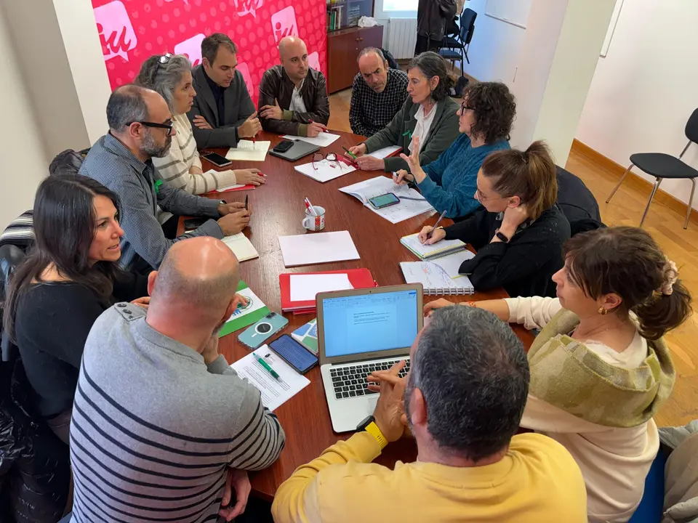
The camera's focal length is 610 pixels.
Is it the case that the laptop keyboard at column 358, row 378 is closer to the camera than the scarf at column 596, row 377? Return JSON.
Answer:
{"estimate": false}
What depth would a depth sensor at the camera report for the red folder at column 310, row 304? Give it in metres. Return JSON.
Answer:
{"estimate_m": 2.04}
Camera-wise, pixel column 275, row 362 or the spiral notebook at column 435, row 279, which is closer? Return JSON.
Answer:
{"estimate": "pixel column 275, row 362"}
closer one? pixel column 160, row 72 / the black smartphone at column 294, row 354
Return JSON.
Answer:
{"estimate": "black smartphone at column 294, row 354"}
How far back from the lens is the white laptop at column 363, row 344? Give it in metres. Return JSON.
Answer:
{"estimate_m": 1.81}
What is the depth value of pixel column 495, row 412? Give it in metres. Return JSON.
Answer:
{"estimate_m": 1.21}
